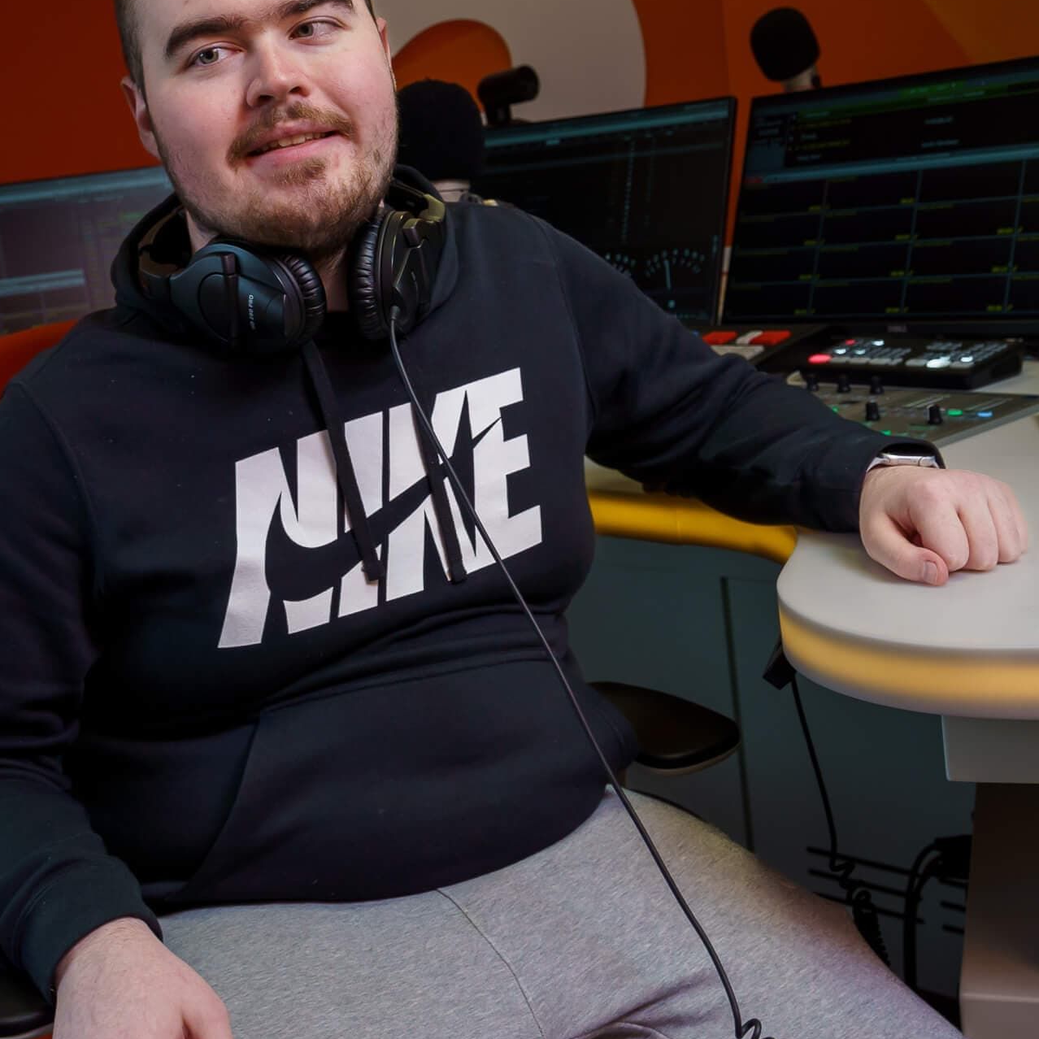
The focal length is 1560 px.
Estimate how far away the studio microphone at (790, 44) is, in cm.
219.7
